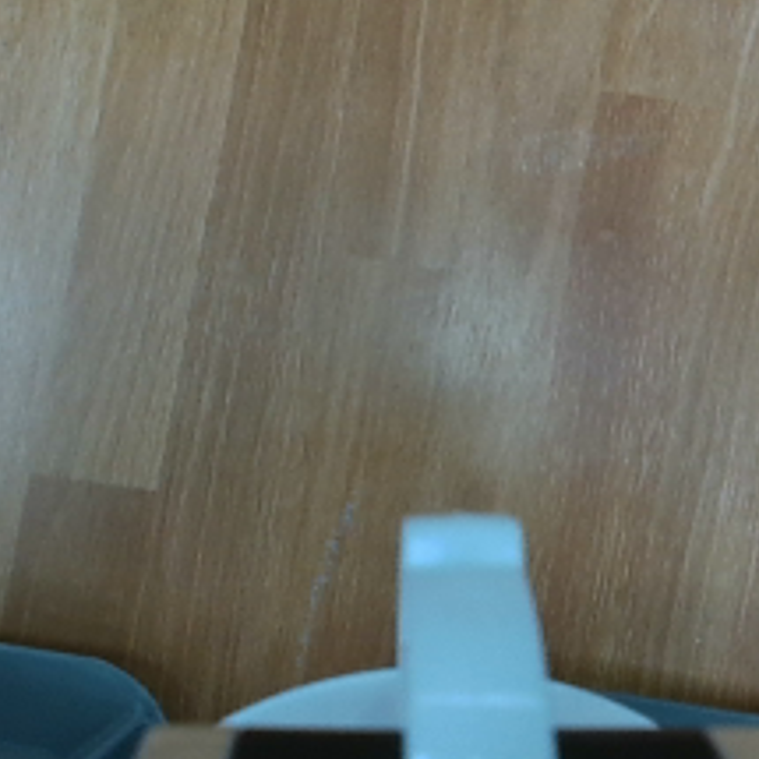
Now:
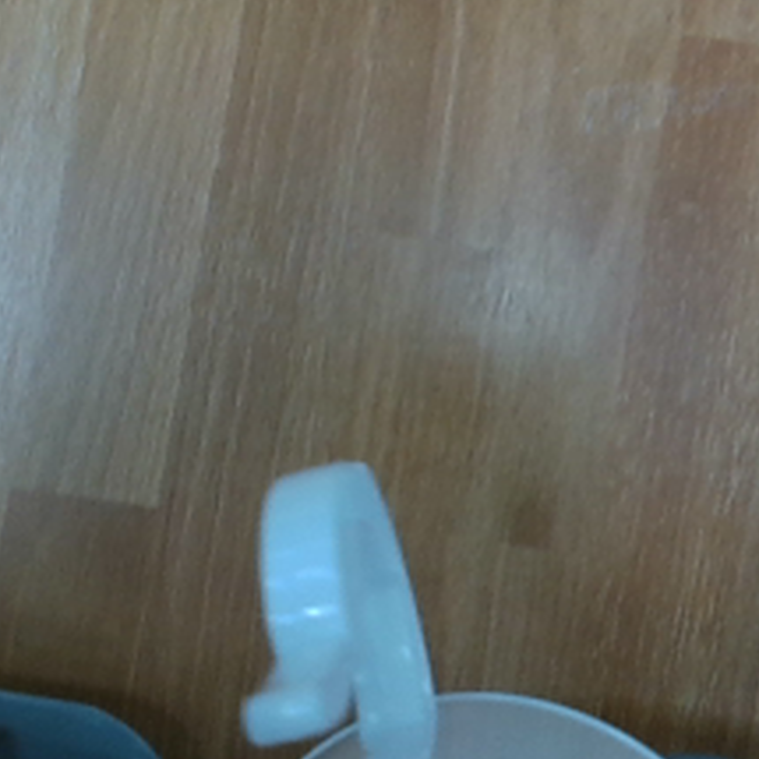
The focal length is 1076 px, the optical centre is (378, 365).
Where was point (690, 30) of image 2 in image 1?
[608, 86]
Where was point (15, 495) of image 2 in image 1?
[36, 479]
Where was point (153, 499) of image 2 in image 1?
[153, 483]
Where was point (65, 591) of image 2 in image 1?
[78, 561]
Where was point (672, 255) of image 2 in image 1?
[594, 276]
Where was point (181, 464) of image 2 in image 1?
[179, 452]
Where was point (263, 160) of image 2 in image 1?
[249, 194]
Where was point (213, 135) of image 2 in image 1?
[207, 173]
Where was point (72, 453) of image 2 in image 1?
[85, 443]
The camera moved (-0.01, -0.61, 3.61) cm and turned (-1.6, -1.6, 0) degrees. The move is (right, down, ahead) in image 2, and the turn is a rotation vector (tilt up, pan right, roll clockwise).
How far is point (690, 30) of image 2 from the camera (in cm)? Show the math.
Same point in image 1: (608, 86)
Lens distortion: small
Corrected for the turn = (608, 86) rotated by (1.6, 1.6, 0) degrees = (642, 52)
Disparity in x = 642 − 690 = -48 px
Pixels from centre = 642 − 378 = 264 px
Depth = (focal length × move right − pixels from centre × move ahead) / disparity = (1076 × (-0.01) − 264 × 3.61) / (-48) = (-10.76 − 953.04) / (-48) = -963.8 / (-48) = 20.1 cm
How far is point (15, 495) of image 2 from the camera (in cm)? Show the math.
Same point in image 1: (36, 479)
Lens distortion: small
Corrected for the turn = (36, 479) rotated by (1.6, 1.6, 0) degrees = (70, 448)
Disparity in x = 70 − 15 = 55 px
Pixels from centre = 70 − 378 = -308 px
Depth = (focal length × move right − pixels from centre × move ahead) / disparity = (1076 × (-0.01) − (-308) × 3.61) / 55 = (-10.76 − (-1111.88)) / 55 = 1101.12 / 55 = 20.0 cm
